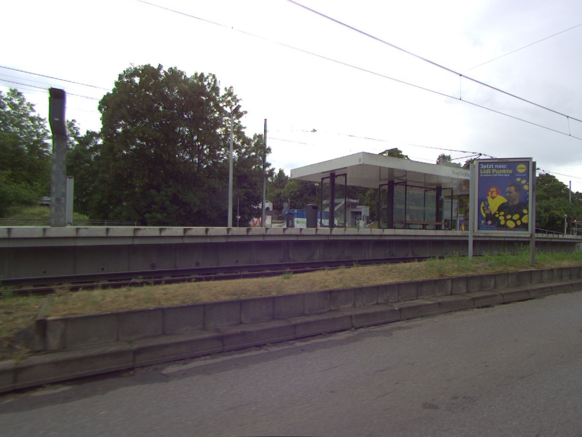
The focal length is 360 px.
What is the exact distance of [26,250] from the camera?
25.8 ft

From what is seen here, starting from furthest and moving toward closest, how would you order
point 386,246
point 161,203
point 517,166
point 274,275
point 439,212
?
point 161,203 > point 439,212 > point 386,246 > point 517,166 > point 274,275

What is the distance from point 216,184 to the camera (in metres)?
31.1

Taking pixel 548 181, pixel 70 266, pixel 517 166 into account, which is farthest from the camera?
pixel 548 181

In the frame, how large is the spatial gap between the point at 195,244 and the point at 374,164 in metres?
7.38

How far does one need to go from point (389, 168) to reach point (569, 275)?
6.74 meters

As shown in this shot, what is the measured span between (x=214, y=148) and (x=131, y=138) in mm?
10827

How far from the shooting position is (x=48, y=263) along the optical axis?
8.10 metres

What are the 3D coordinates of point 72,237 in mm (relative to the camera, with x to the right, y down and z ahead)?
(-4851, 412, 7844)

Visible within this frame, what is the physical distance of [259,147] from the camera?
34671mm

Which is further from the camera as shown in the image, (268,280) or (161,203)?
(161,203)

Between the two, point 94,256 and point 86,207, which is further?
point 86,207

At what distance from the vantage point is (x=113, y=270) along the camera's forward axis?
757cm

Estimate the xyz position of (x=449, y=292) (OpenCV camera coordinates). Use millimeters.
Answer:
(3065, 1372, 7006)

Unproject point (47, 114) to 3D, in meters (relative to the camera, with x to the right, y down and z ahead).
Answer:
(-5.82, -2.39, 8.42)

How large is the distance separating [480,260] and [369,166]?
20.3 feet

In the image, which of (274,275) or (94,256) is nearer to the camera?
(274,275)

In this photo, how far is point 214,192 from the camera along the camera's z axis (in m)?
31.6

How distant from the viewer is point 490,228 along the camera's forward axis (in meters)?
9.47

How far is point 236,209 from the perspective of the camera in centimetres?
3025

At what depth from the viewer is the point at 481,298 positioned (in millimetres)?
7079

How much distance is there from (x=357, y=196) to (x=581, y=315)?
6734 cm

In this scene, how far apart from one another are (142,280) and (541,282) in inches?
347
